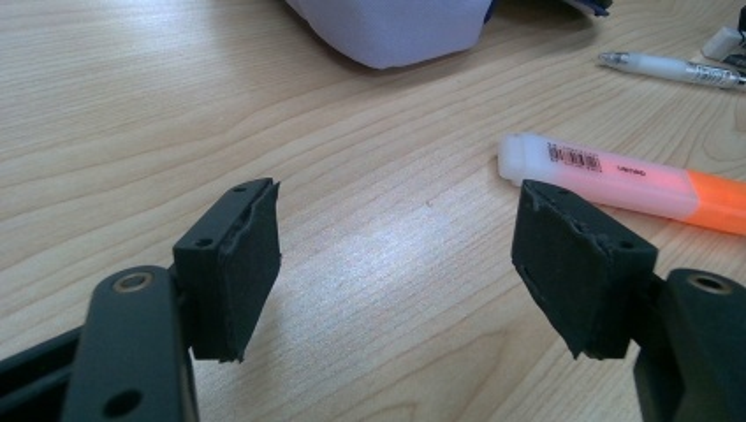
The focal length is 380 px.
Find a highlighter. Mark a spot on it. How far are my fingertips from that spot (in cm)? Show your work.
Where the fingertips would meet: pixel (407, 218), depth ≈ 11.2 cm
Highlighter: pixel (634, 183), depth ≈ 15.8 cm
Ahead = object depth - fingertip depth = 15.8 - 11.2 = 4.6 cm
Right of the fingertips ≈ 9.9 cm
Down from the fingertips ≈ -1.3 cm
Straight-line distance = sqrt(ahead^2 + right^2 + down^2) = sqrt(4.6^2 + 9.9^2 + (-1.3)^2) = 11.0 cm
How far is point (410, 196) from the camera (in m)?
0.153
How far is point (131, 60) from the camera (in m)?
0.168
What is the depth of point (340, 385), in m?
0.111
